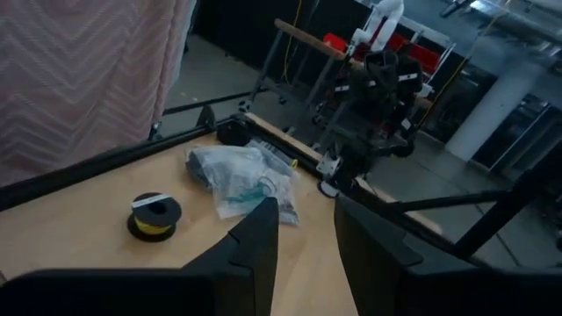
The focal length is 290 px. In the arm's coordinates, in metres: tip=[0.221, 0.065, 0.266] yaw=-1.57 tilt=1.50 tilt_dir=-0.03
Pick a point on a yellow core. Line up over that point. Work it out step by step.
Yellow core: at (154, 229)
Going straight down, the gripper lands: below the image
Offset right in the image ≈ -0.085 m
Offset up in the image ≈ 0.217 m
Image right, in the arm's axes = (cos(yaw), sin(yaw)) = (cos(-1.57), sin(-1.57)) = (0.001, -1.000)
Image up, in the arm's axes = (-sin(yaw), cos(yaw)) = (1.000, 0.001)
Move = offset right × image right + offset up × image up = -0.085 × (0.001, -1.000) + 0.217 × (1.000, 0.001) = (0.217, 0.085) m
Goal = tip + move = (0.221, 0.065) + (0.217, 0.085) = (0.438, 0.150) m
Distance to move = √(0.217² + 0.085²) = 0.233 m
Lined up before moving (within 0.02 m)? 0.233 ≥ 0.02, so no
